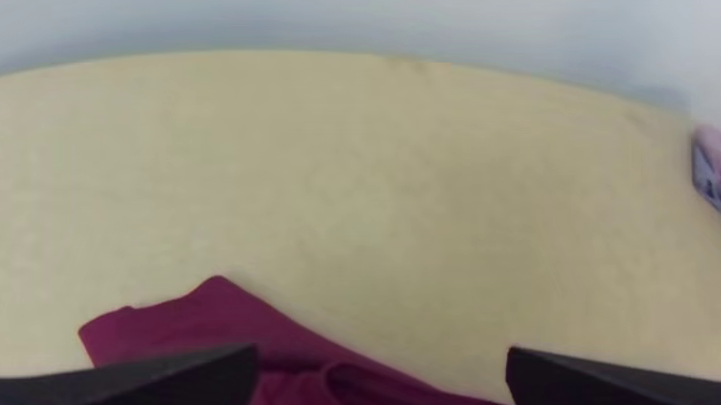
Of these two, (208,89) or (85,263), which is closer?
(85,263)

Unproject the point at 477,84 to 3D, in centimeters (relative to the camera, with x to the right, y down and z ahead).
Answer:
(11.3, -11.7, 40.1)

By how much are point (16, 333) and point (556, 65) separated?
0.60 metres

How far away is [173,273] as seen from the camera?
9.07 inches

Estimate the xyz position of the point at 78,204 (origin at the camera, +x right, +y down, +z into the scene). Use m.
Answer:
(-0.186, -0.004, 0.240)

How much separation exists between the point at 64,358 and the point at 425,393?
0.661ft

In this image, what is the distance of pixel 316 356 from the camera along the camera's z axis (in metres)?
0.21

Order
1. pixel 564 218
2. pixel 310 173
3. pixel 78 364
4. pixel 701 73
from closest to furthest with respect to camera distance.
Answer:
1. pixel 78 364
2. pixel 310 173
3. pixel 564 218
4. pixel 701 73

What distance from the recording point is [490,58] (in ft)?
1.51

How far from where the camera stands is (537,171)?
347 millimetres

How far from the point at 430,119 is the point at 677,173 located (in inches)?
13.13

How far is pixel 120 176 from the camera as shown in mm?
259

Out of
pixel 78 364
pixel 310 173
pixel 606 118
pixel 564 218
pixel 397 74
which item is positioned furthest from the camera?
pixel 606 118

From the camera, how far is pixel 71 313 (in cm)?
20.1

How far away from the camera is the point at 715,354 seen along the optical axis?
0.916ft

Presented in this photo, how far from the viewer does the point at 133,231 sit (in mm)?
239

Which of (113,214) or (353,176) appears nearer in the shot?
(113,214)

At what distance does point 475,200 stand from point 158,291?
0.737 ft

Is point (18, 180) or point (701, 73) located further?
point (701, 73)

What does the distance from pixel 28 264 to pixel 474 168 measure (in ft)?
1.07

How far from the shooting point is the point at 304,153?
30.2 cm

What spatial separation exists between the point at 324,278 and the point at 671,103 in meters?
0.71

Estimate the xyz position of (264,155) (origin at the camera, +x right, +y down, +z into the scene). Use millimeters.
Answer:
(-66, -33, 293)
